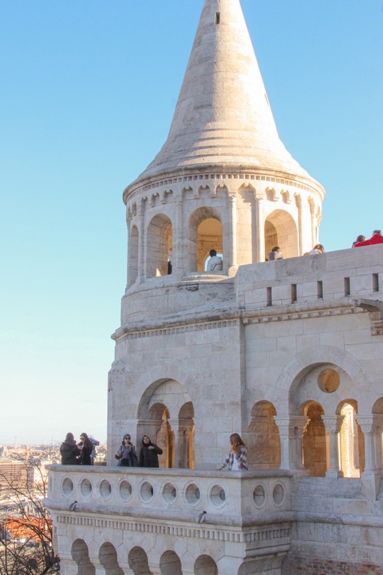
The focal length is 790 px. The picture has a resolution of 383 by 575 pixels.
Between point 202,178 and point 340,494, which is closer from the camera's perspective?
point 340,494

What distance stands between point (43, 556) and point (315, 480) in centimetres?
1109

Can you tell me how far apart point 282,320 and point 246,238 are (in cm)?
394

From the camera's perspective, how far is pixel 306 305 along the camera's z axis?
13.9m

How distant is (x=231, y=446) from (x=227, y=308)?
271cm

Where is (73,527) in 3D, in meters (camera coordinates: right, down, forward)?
(-2.28, 4.62, 15.26)

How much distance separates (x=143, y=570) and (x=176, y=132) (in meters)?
10.4

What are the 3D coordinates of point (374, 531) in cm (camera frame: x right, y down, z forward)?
(290, 388, 1258)

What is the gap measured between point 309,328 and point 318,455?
4.12 meters

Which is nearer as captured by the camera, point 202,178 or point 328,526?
point 328,526

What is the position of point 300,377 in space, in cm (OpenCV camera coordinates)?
(194, 160, 1410)

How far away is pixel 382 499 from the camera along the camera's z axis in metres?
12.7

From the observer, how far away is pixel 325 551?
13.1 m

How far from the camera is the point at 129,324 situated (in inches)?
672

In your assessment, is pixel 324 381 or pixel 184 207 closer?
pixel 324 381

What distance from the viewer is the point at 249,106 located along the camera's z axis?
1939 cm

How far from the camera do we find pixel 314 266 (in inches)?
553

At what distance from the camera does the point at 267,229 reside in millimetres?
20047

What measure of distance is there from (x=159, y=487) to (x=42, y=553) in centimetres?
1097

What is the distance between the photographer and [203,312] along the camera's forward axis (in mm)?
15352

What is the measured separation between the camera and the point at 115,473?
14422 millimetres
